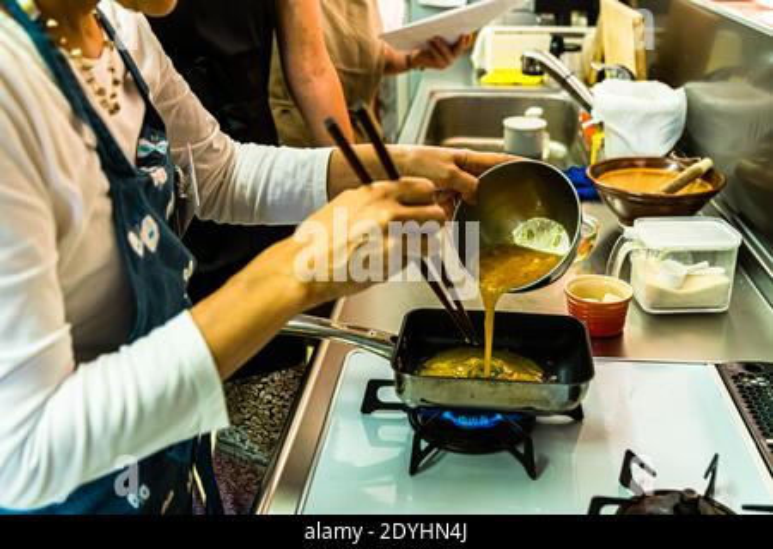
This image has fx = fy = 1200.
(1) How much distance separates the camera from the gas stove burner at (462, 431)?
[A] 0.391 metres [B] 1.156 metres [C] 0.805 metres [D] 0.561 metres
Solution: B
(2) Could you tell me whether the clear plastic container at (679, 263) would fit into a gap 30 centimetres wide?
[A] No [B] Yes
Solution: B
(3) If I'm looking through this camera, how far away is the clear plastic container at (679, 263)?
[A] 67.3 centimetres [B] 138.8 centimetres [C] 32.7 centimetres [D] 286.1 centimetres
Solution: B
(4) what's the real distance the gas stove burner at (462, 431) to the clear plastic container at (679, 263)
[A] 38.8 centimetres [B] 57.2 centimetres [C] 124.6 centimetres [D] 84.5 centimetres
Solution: A
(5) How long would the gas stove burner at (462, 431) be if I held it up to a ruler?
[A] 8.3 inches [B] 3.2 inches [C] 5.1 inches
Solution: A
